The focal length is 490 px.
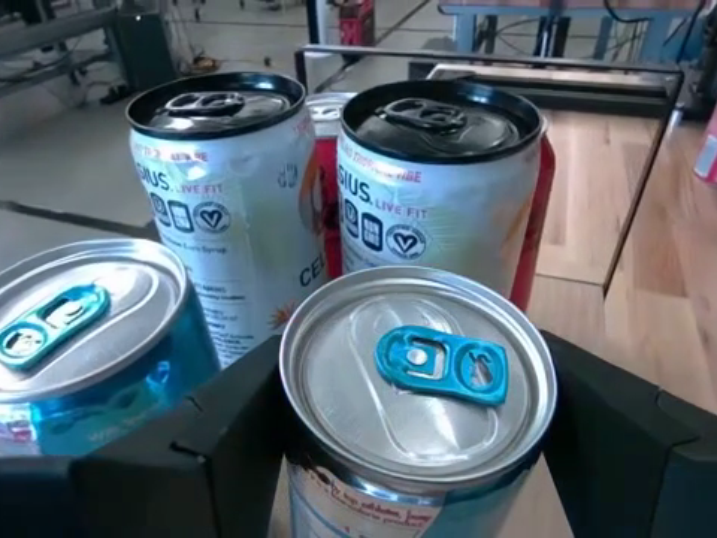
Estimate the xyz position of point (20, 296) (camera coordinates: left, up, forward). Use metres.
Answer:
(0.083, -0.007, 0.118)

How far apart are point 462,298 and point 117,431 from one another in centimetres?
7.9

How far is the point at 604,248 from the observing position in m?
0.414

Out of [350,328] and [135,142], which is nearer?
[350,328]

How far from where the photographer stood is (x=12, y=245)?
2.074 meters

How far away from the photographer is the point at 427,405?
0.262 ft

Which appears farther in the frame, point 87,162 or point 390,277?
point 87,162

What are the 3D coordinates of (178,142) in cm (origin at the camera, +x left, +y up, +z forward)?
(5.0, 3.5, 13.5)

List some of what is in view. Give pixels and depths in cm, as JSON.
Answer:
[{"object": "blue-tabbed can", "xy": [54, 323], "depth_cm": 10.9}]

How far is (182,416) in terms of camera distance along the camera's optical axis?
68mm

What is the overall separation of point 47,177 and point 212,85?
9.576ft

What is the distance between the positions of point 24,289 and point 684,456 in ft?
0.454

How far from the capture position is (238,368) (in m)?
0.086

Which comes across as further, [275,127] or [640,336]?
[640,336]

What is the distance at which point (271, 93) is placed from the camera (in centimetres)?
16.0

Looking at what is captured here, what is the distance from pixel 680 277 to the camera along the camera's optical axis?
14.90 inches

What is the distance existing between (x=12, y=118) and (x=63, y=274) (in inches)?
157.31

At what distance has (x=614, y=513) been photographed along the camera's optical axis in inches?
2.71
